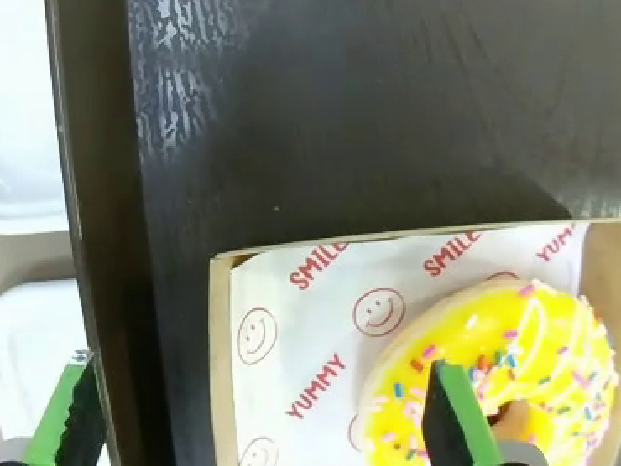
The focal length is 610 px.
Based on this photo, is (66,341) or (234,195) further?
(66,341)

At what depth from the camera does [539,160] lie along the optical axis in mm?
206

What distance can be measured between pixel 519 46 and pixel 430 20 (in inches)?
1.36

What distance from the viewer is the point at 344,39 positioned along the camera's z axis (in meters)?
0.180

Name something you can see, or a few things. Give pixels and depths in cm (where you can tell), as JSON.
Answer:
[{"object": "yellow donut", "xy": [502, 383]}, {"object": "tray", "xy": [370, 49], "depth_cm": 18.3}]

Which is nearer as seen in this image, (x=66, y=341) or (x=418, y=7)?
(x=418, y=7)

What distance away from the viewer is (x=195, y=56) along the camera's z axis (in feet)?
0.566

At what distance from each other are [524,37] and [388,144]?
0.204ft

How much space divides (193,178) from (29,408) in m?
0.299

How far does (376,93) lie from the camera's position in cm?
18.6

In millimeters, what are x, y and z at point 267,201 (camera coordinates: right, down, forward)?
(-13, -10, 187)

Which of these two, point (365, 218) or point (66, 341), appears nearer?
point (365, 218)

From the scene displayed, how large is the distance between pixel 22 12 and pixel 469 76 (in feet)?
0.886

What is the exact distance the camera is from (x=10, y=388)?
0.370 m

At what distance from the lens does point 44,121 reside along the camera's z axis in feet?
1.124

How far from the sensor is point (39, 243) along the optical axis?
1.222 feet

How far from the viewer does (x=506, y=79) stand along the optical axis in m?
0.195

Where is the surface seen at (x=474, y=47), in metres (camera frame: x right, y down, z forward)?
(0.055, -0.060, 0.189)
